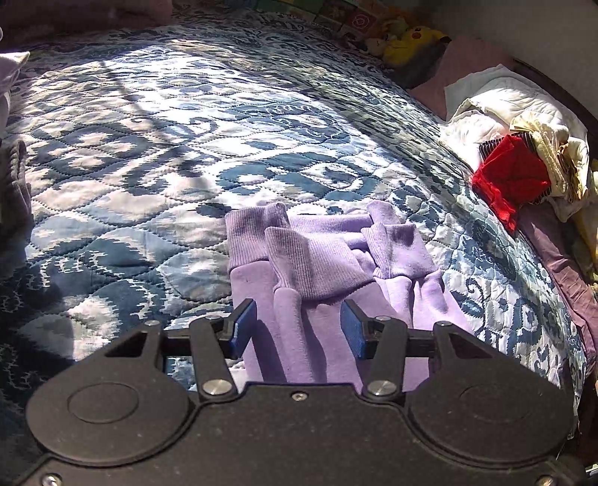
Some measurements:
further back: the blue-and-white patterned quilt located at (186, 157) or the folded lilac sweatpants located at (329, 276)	the blue-and-white patterned quilt
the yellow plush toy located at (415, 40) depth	1197mm
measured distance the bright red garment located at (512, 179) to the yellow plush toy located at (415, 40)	1138mm
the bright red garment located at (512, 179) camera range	615mm
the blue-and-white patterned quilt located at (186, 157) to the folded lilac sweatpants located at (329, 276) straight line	195mm
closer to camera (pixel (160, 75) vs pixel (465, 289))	pixel (465, 289)
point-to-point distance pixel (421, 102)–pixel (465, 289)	1111mm
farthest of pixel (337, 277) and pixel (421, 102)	pixel (421, 102)
